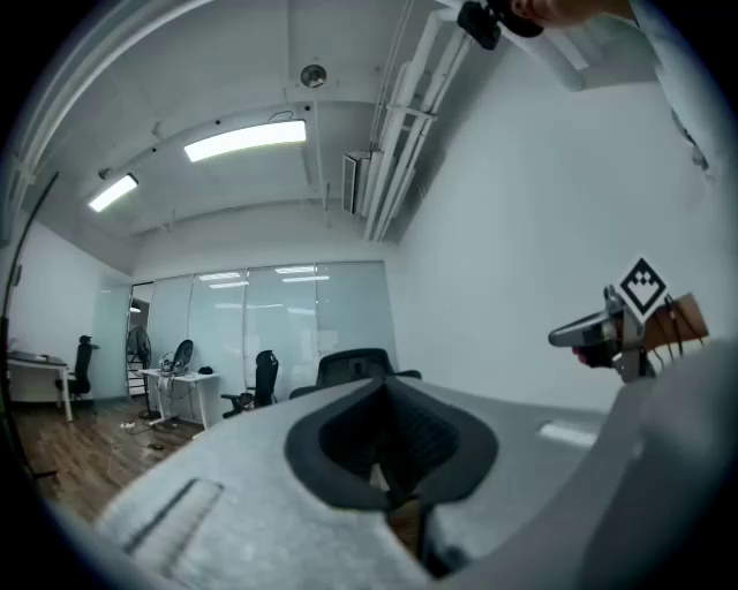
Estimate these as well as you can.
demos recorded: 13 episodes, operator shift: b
Question: Tell me the distance from the viewpoint to pixel (290, 234). (Unit: m) Format: JSON
Answer: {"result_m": 2.65}

Question: Looking at this photo, would you say pixel (285, 225) is nearer to the camera than the chair near (359, 364)? Format: JSON
Answer: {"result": false}

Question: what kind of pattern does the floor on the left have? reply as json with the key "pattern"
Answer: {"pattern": "wood grain"}

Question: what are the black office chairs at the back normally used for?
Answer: sitting at a desk

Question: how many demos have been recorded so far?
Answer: 13 episodes

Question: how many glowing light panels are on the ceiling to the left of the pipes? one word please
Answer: two

